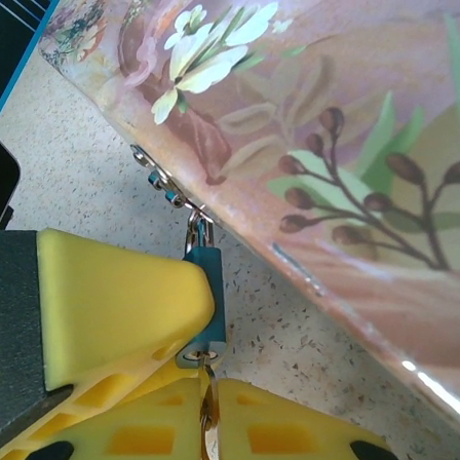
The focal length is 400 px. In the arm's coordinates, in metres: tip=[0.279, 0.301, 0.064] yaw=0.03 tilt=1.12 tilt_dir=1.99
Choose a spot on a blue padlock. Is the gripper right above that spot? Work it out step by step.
Blue padlock: pixel (209, 343)
Spot straight below the gripper: (209, 399)
Offset right in the picture ≈ 0.003 m
Offset up in the picture ≈ 0.012 m
Picture right, in the arm's axes = (cos(yaw), sin(yaw)) = (cos(0.03), sin(0.03)) = (1.000, 0.030)
Picture up, in the arm's axes = (-sin(yaw), cos(yaw)) = (-0.030, 1.000)
Move = offset right · picture right + offset up · picture up = 0.003 · (1.000, 0.030) + 0.012 · (-0.030, 1.000) = (0.003, 0.012) m
Target = tip + move = (0.279, 0.301) + (0.003, 0.012) = (0.282, 0.313) m
Length of the move = √(0.003² + 0.012²) = 0.012 m
Lined up (within 0.02 m)? 0.012 < 0.02, so yes
